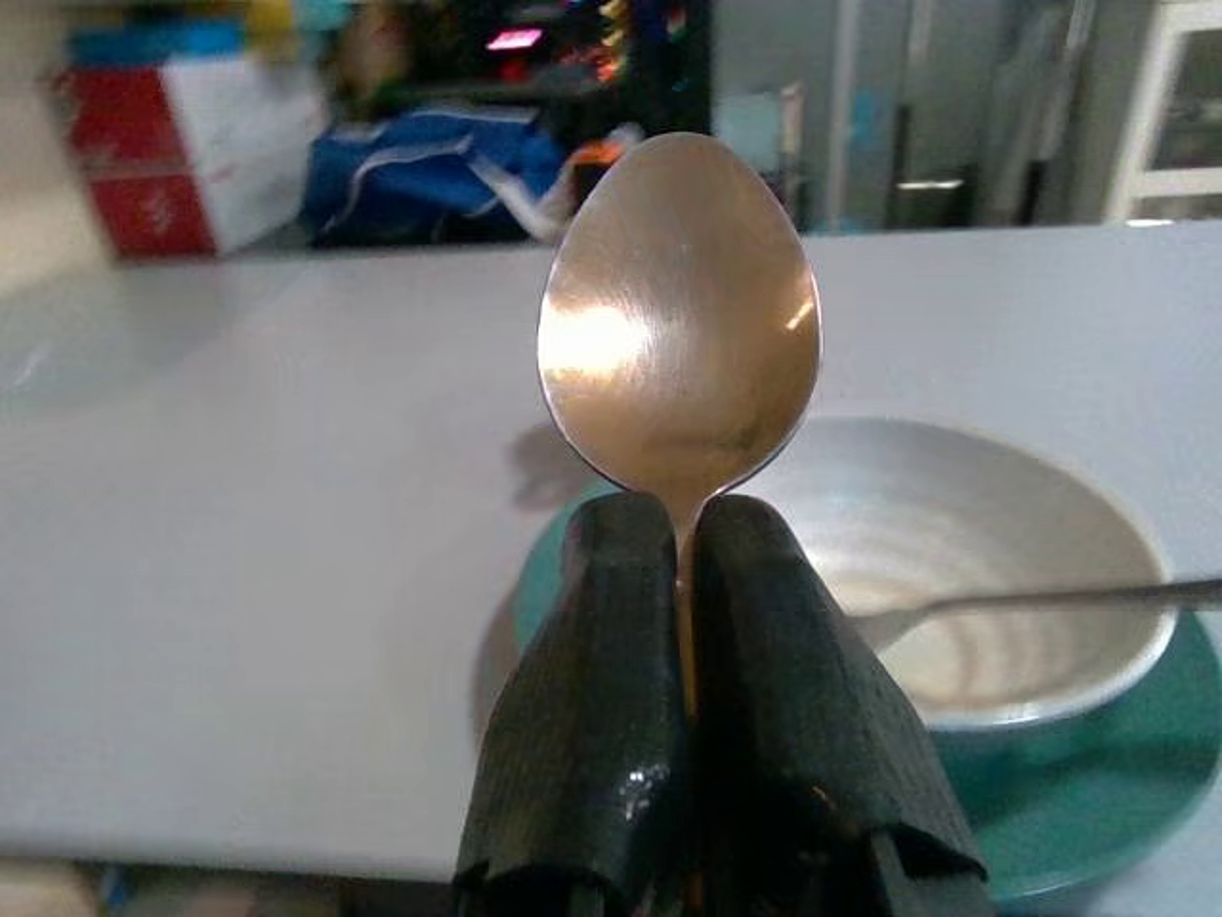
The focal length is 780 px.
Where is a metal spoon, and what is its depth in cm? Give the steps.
Location: (676, 316)
Endpoints: (538, 362), (776, 450)
Apparent size = √((776 - 538)² + (450 - 362)²) = 254 px
Actual size ≈ 4.1 cm
Depth = focal length × actual size / apparent size = 780 × 4.1 / 254 = 12.6 cm
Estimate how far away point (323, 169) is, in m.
0.887
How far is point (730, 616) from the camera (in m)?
0.074
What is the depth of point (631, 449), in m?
0.122
